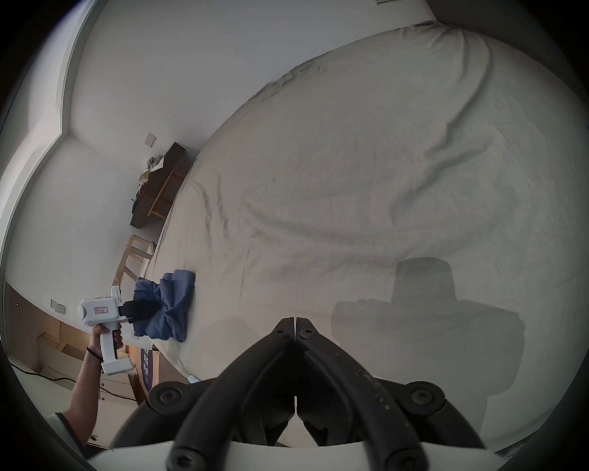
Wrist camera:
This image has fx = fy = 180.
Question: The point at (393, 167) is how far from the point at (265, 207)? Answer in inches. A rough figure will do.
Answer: 8in

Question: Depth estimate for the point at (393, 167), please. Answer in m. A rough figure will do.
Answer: 0.19m

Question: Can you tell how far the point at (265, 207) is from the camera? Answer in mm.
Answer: 308mm

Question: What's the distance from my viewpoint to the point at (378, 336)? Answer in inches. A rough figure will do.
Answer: 5in

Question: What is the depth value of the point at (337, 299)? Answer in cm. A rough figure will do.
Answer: 17cm

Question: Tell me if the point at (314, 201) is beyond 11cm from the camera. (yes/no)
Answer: yes

